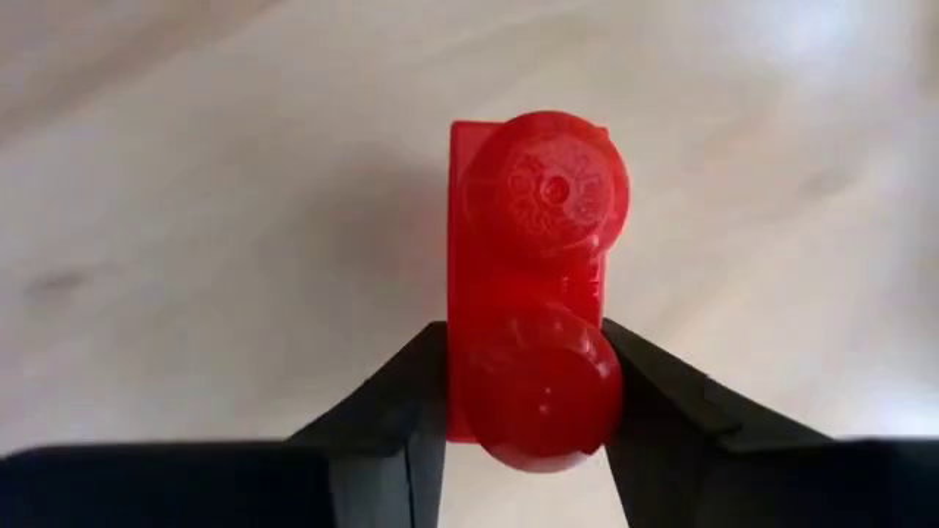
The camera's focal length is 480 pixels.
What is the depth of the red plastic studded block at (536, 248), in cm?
7.8
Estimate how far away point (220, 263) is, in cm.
11.3
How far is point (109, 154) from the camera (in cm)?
10.7
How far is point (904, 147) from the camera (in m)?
0.181
